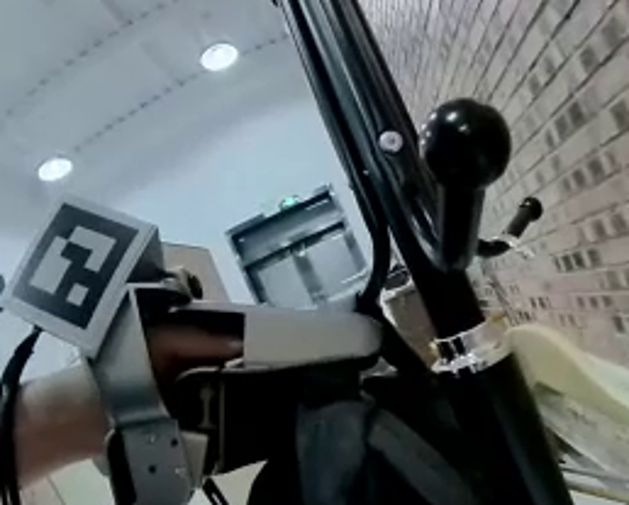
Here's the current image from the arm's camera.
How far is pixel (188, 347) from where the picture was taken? The camera is 187 millimeters from pixel (188, 347).
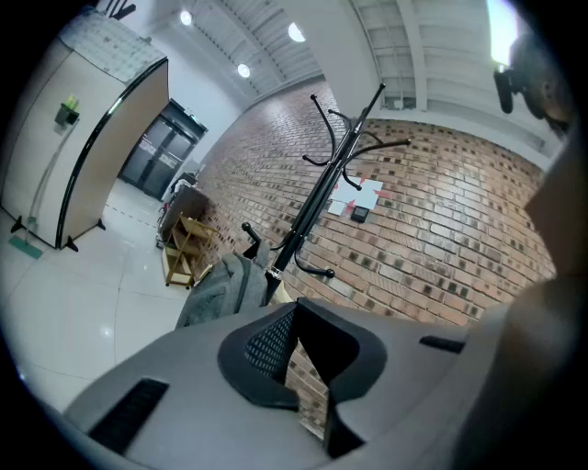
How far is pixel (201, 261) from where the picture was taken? The camera is 1399 millimeters from pixel (201, 261).
